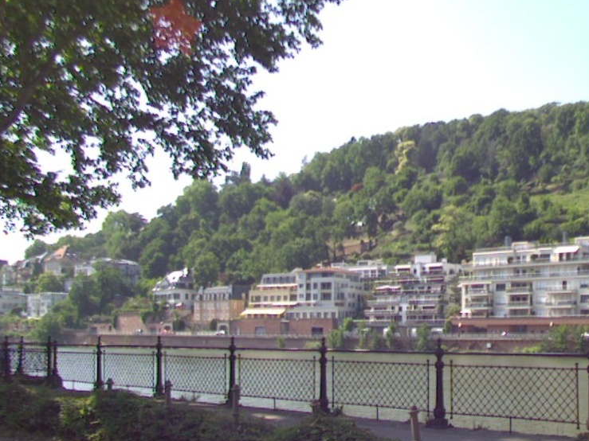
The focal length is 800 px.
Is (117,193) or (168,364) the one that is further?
(117,193)

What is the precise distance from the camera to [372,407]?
12484 millimetres

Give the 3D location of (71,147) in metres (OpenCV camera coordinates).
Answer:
(-6.91, -2.14, 26.29)

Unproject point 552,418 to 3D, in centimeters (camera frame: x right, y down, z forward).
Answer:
(340, 252, 998)

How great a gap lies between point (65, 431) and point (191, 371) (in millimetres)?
5148

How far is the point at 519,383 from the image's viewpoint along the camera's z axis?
10387 mm

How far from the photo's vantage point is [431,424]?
1140 centimetres

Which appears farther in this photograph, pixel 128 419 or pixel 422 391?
pixel 422 391

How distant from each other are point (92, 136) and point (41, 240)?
9386 mm

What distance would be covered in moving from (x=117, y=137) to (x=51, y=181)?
701 cm

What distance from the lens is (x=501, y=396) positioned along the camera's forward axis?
10715mm

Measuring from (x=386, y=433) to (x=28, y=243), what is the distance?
86.6 ft

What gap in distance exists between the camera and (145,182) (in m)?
25.6

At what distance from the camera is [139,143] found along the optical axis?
2507 centimetres

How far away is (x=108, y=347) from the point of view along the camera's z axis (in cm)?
1846

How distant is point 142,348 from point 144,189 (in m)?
8.92

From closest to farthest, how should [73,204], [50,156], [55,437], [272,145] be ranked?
1. [55,437]
2. [272,145]
3. [73,204]
4. [50,156]

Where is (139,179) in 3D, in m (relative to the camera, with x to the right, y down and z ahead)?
(-4.70, -1.17, 25.51)

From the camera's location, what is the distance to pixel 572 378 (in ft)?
32.5

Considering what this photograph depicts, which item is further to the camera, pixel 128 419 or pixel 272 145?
pixel 272 145

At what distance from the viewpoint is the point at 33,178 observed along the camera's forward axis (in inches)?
1191

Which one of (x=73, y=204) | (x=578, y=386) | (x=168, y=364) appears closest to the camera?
(x=578, y=386)

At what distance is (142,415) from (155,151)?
52.8 feet
